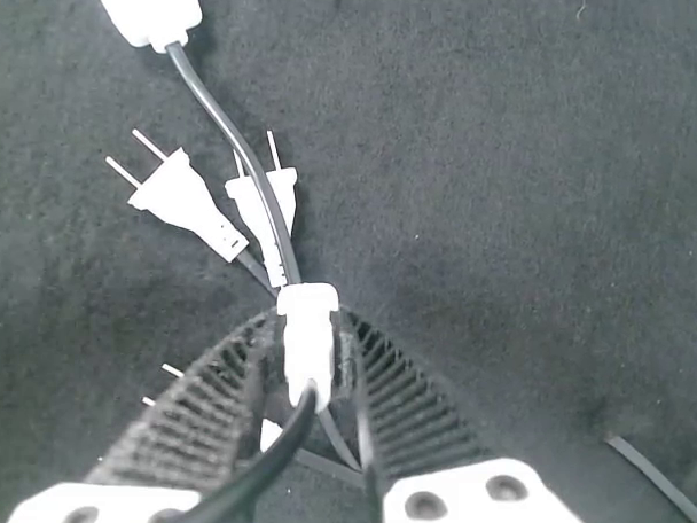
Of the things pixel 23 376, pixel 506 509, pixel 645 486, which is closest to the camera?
pixel 506 509

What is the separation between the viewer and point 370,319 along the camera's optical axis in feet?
0.61

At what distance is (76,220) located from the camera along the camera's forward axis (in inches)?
6.97

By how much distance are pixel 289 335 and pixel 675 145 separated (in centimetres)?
17.1

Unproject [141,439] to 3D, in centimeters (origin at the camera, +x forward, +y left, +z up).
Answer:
(8.8, 3.5, -3.0)

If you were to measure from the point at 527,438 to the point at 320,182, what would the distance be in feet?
0.39

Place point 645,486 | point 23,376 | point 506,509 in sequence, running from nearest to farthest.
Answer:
point 506,509
point 23,376
point 645,486

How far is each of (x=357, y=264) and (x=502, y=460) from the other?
11.1 cm

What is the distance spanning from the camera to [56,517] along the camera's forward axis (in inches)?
2.78

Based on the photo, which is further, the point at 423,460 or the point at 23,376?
the point at 23,376

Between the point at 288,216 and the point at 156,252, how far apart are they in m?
0.05

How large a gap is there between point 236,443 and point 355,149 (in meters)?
0.12

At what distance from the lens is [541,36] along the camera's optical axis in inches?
7.72

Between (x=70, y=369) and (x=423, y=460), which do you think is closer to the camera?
(x=423, y=460)

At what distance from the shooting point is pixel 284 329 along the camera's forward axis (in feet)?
0.41

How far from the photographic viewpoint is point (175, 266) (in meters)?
0.18

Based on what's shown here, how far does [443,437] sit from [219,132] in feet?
0.44

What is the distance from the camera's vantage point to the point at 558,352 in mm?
193

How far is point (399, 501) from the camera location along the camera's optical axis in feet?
0.24

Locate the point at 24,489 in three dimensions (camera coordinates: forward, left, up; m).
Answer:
(0.173, 0.108, -0.076)

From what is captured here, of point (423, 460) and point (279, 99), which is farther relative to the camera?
point (279, 99)

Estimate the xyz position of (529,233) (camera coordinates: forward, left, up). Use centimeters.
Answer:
(19.4, -6.7, 1.0)

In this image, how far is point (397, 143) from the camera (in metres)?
0.19
